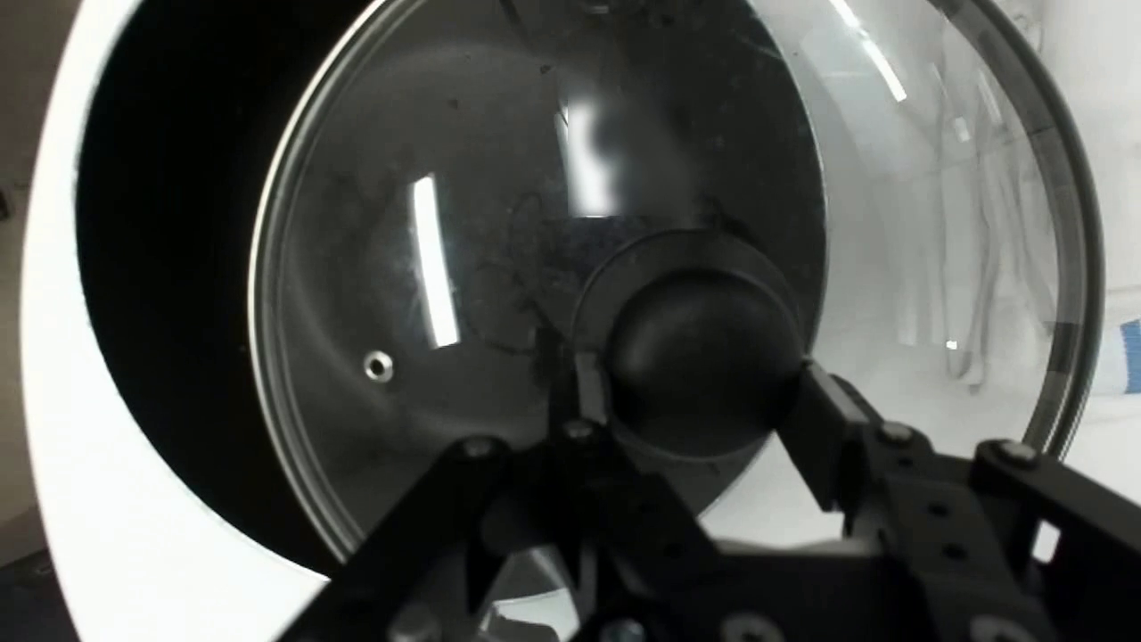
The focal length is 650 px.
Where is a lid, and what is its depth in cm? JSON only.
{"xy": [524, 135], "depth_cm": 22.1}
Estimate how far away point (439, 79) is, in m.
0.22
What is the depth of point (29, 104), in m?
1.07
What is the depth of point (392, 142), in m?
0.22
